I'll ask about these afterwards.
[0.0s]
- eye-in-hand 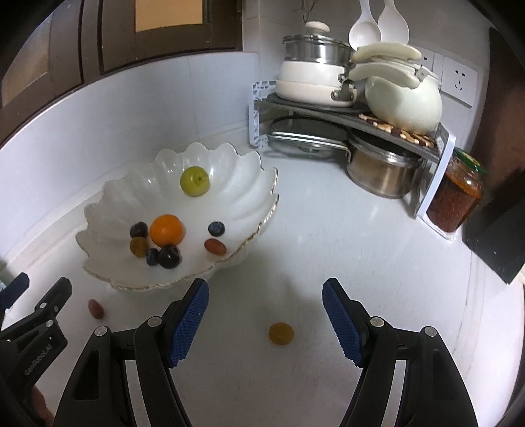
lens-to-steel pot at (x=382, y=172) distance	12.0 inches.
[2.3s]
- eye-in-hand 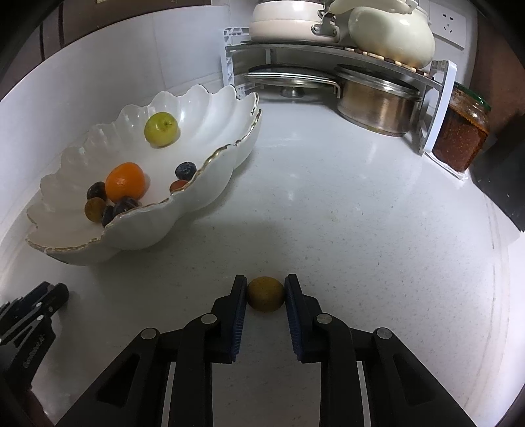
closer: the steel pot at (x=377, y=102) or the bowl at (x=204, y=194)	The bowl.
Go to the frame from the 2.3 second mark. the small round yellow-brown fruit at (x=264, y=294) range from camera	4.0 inches.
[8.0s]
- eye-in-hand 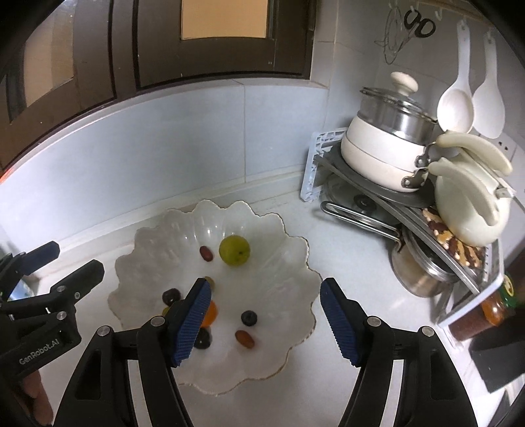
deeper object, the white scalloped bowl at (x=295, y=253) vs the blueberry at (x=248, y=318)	The white scalloped bowl.
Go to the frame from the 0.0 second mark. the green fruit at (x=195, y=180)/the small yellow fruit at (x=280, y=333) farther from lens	The green fruit.
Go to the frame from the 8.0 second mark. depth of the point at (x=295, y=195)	18.5 inches.
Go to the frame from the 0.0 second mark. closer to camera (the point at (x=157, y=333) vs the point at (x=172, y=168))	The point at (x=157, y=333).
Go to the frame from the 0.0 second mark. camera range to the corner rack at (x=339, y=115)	11.5 inches.
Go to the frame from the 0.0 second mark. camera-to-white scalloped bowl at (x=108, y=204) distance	9.8 inches.
